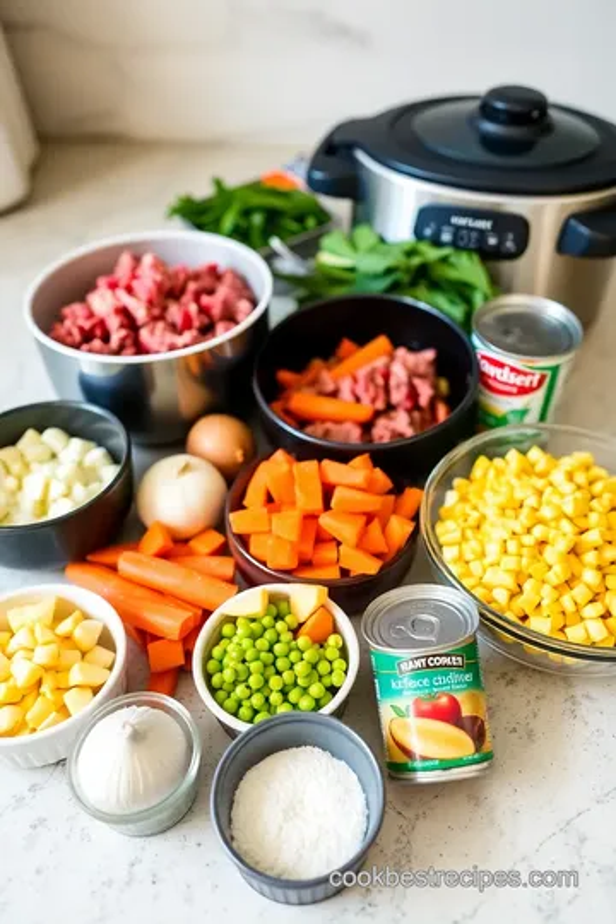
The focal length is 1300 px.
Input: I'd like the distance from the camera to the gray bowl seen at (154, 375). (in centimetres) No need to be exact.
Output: 102 cm
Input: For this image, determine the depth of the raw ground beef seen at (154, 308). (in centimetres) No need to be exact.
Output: 107 cm
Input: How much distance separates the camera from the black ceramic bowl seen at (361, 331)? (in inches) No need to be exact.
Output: 44 in
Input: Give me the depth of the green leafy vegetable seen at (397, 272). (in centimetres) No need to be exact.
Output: 110 cm
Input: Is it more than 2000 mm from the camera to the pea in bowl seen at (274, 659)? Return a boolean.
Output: False
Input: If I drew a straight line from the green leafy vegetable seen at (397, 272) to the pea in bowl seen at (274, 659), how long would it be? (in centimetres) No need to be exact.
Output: 37 cm
